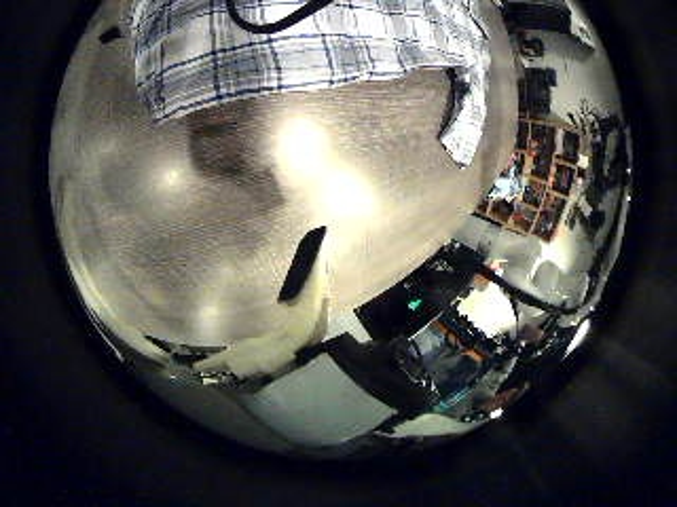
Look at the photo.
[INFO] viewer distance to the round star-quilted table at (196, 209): Not visible.
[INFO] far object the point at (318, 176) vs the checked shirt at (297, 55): The point at (318, 176).
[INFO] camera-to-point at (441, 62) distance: 4.4 inches.
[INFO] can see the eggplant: No.
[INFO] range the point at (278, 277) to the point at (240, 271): 1.4 inches.
